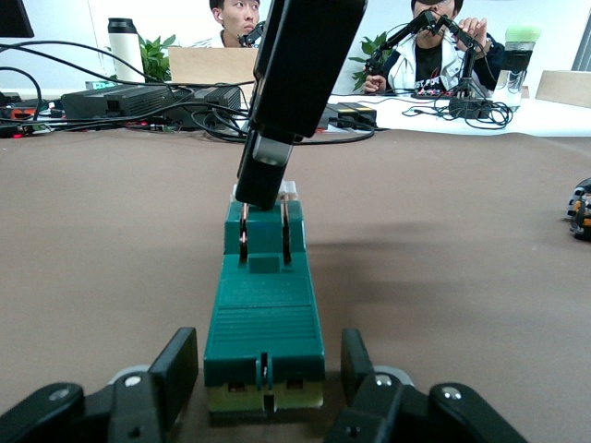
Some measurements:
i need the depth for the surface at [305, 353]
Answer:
0.127 m
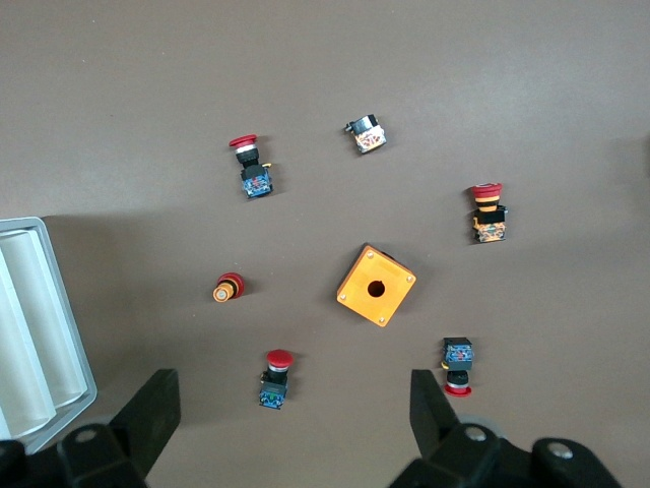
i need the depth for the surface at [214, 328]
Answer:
0.578 m
